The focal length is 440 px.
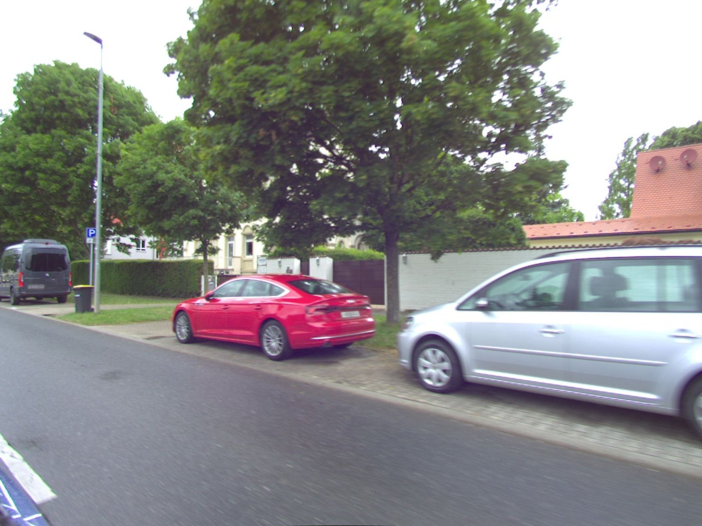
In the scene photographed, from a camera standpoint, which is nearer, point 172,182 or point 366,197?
point 366,197

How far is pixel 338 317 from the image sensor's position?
680cm

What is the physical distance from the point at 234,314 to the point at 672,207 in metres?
26.1

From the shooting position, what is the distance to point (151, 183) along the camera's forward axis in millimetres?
13963

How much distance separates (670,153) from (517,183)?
83.7 feet

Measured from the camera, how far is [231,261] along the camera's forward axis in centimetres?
3328

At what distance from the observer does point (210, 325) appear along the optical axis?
806cm

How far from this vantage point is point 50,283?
60.8 feet

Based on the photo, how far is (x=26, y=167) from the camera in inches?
804

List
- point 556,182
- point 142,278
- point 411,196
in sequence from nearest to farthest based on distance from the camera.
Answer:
point 556,182 → point 411,196 → point 142,278

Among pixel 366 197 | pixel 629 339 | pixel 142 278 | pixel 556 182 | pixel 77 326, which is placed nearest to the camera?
pixel 629 339

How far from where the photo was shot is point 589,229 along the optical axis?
2500 centimetres

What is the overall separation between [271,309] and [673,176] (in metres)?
27.6

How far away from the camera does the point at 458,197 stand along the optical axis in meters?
8.86

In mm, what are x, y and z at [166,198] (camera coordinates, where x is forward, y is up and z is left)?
(14545, 2108, 6182)

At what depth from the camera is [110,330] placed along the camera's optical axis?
10.8 metres

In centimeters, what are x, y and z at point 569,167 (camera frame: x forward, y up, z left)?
(748, 158, -371)

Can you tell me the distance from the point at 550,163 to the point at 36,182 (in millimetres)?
25080

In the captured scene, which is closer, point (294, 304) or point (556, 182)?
point (294, 304)

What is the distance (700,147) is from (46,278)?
3465 centimetres

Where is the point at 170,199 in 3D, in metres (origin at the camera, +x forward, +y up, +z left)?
(13.93, 1.97, 5.79)

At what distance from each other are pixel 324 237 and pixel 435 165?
2905mm

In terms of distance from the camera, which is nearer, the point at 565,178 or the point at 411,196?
the point at 565,178
